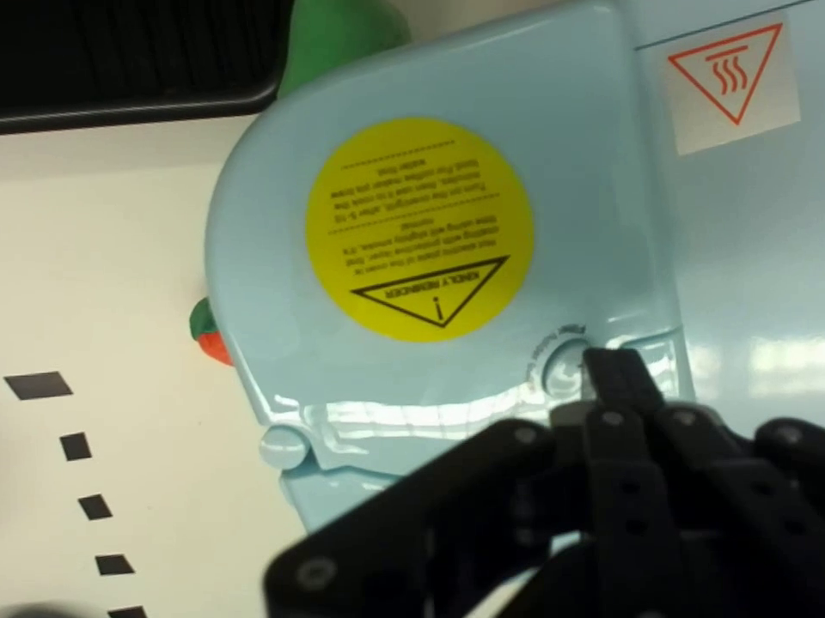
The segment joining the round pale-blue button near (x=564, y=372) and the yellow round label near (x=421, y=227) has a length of 6.2 cm.
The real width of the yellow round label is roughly 6.5 cm.
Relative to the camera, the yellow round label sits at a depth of 17.9 cm.
